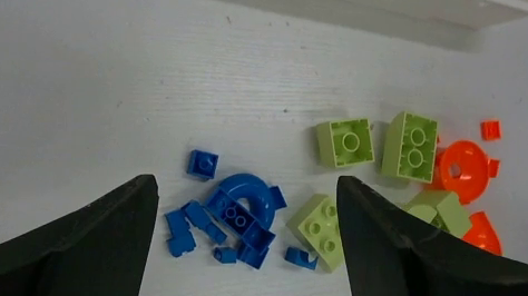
Input: In an upside-down mirrored copy of this picture, flipped only top to bottom, which half holds the orange disc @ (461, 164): left or right?
Output: Right.
Input: Counting pixel columns from the left edge, does the orange disc sit in a lower-numbered column than the light green brick @ (345, 141)?
Output: No.
Input: Which one could be packed into the other's tight-fitting case, the light green brick @ (345, 141) or the blue brick @ (202, 161)?
Output: The blue brick.
Input: Which direction, right or left, must x grow across the image so that the blue brick @ (202, 161) gets a smaller x than the light green brick @ (345, 141)?
Output: Right.
Input: Which word should not go in the gap of 'in real life, the blue brick @ (202, 161) is ___ than the light green brick @ (345, 141)', smaller or bigger?
Output: Bigger.
